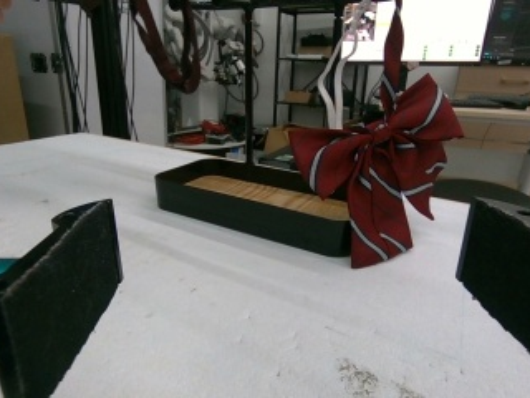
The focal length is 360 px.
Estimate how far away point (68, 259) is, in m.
0.068
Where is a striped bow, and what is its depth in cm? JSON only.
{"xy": [381, 166], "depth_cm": 27.0}
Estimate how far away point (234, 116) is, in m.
3.382
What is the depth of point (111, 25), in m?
1.317
